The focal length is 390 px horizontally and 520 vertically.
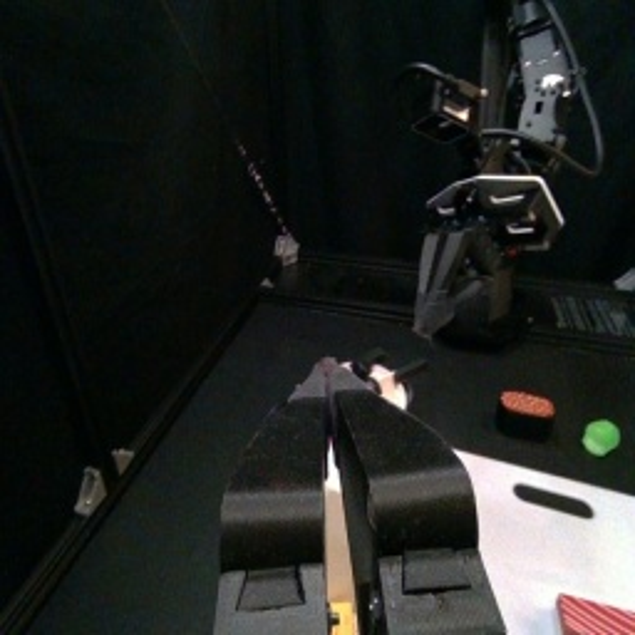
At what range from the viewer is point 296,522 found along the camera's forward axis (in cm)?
7.0

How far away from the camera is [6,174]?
0.360 metres

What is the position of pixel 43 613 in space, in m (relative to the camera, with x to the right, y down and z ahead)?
(-0.271, 0.217, 0.380)

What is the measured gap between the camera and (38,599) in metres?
0.384

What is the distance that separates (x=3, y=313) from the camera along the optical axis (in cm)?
37.3

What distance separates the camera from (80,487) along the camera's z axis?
46.2cm

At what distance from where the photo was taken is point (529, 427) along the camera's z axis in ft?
1.693

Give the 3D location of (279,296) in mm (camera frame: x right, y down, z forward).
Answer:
(-82, -37, 808)

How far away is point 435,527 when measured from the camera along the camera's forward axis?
0.233 ft

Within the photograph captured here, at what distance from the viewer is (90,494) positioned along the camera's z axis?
18.28 inches

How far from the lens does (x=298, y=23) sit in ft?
2.862

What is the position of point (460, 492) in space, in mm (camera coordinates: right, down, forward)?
(26, 24, 72)
